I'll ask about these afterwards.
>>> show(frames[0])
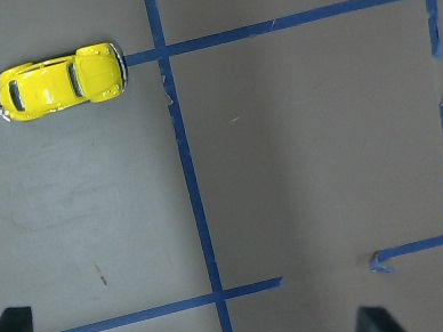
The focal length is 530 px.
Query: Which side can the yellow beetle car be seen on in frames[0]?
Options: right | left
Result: left
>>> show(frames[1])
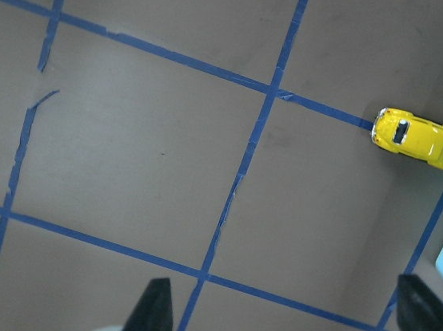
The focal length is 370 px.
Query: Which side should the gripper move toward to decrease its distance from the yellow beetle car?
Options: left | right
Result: right
